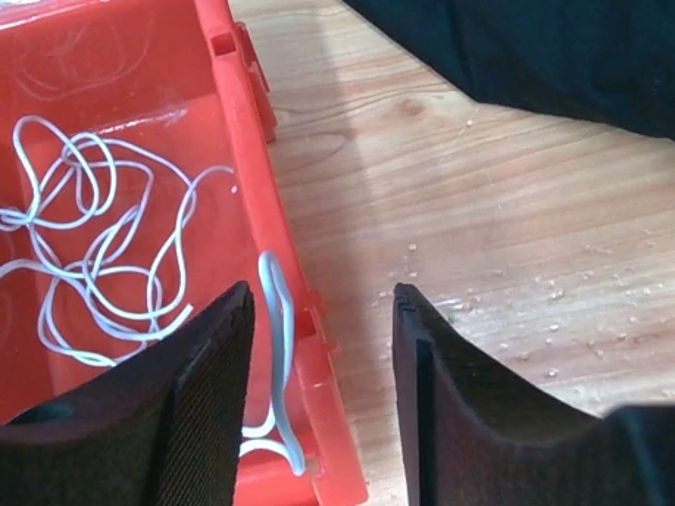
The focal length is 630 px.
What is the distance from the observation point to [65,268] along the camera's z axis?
0.828 ft

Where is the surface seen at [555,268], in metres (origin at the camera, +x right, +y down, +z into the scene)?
(0.086, 0.006, 0.249)

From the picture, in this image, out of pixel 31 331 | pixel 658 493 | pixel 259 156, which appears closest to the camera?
pixel 658 493

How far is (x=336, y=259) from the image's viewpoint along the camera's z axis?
255 mm

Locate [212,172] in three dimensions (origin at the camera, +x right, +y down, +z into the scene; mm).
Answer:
(-52, -33, 262)

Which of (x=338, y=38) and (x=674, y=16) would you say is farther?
(x=338, y=38)

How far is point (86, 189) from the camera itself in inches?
10.33

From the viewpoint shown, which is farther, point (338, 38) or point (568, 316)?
point (338, 38)

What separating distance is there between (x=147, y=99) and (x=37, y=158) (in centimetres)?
5.5

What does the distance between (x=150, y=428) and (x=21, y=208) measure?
0.22 metres

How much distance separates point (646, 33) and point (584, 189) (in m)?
0.07

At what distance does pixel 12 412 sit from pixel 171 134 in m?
0.12

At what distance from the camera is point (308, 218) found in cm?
25.9

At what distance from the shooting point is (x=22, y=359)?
0.758 ft

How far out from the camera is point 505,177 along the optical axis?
10.11 inches

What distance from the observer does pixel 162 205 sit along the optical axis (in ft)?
0.85

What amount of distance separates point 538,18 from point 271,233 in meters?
0.12

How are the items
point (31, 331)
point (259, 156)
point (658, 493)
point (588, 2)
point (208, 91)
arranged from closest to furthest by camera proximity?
point (658, 493), point (259, 156), point (588, 2), point (31, 331), point (208, 91)

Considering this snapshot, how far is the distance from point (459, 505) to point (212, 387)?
5.0cm

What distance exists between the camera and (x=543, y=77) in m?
0.23

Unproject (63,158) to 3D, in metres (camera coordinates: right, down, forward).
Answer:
(-0.113, -0.040, 0.262)

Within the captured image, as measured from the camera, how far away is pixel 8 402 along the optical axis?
216 millimetres

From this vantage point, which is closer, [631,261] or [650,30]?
[650,30]
